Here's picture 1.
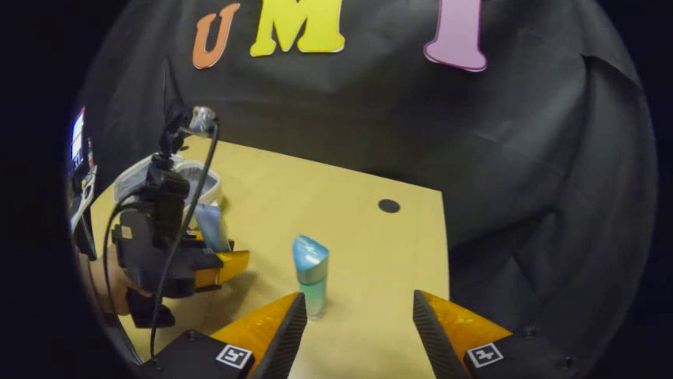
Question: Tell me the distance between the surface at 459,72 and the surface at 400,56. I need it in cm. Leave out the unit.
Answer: 16.1

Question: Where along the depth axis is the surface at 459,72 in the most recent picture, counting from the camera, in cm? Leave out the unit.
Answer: 54.5

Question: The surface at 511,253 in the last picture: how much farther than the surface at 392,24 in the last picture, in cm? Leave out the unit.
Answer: 27.3

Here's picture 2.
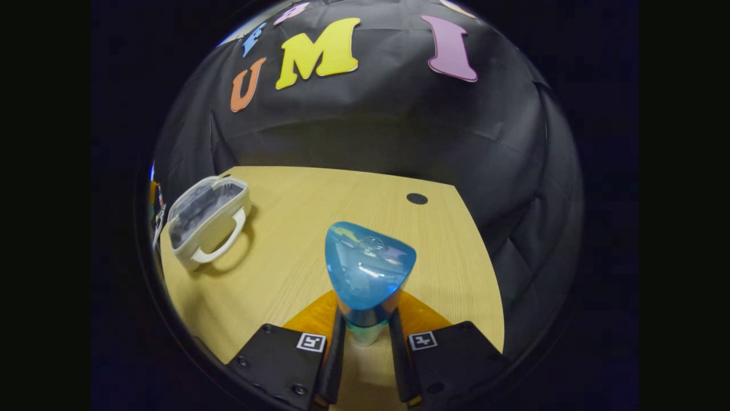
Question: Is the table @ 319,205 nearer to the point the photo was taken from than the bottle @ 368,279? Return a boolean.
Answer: False

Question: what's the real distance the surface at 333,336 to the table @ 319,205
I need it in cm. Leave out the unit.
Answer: 38.7

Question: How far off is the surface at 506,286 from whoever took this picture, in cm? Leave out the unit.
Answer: 70.6

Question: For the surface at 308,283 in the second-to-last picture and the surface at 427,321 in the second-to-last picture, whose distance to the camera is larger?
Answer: surface at 308,283 in the second-to-last picture

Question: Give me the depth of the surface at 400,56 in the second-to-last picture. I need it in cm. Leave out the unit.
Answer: 57.0

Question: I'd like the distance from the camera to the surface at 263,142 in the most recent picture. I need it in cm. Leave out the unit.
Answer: 66.0

